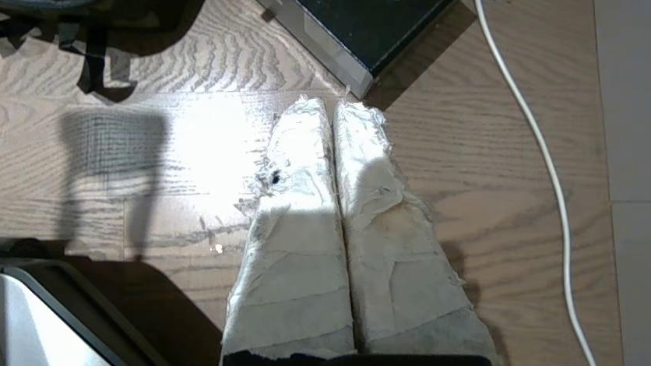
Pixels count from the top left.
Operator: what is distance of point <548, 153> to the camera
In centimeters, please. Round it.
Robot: About 66 cm from the camera.
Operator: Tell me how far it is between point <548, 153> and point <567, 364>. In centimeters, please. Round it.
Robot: Roughly 26 cm.
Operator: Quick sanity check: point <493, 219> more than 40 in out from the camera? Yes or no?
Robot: no
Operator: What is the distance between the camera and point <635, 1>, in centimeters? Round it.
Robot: 59 cm.
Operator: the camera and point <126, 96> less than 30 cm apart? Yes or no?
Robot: no
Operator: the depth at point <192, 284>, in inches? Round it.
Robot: Maybe 25 in.
